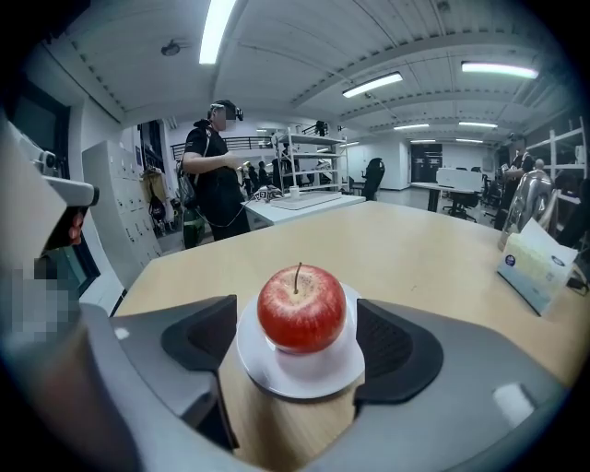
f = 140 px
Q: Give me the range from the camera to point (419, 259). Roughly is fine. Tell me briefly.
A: About 21 centimetres from the camera.
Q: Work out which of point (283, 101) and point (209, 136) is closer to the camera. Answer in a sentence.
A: Point (209, 136) is closer.
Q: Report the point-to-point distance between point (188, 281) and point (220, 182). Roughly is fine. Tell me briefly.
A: About 85 centimetres.
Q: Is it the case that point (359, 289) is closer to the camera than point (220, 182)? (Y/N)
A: Y
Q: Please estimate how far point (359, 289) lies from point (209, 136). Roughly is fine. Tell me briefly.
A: About 116 centimetres.
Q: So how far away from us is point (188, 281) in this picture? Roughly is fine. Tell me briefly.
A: 24 centimetres from the camera.
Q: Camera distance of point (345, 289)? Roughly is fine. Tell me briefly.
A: 17 centimetres, roughly.
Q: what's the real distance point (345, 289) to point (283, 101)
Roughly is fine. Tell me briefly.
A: Straight line: 407 centimetres.
